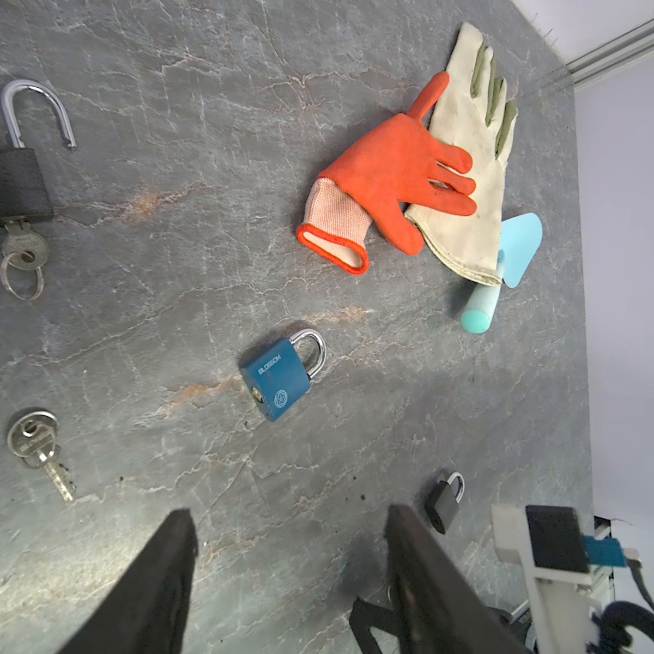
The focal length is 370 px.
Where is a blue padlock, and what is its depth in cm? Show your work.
Position in the image: (275, 375)
Opposite edges: (271, 346), (305, 393)
Apparent size = √((305 − 271)² + (393 − 346)²) = 58 px
Physical size ≈ 3.7 cm
Distance from the camera = focal length × physical size ÷ apparent size = 370 × 3.7 ÷ 58 = 23.6 cm
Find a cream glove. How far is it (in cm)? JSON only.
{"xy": [475, 116], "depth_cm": 38.1}
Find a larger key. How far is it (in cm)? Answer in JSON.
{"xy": [32, 434], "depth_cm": 16.3}
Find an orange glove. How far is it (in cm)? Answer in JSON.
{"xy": [388, 167], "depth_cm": 27.2}
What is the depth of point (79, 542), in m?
0.17
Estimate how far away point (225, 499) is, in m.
0.22
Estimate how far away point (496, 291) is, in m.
0.36
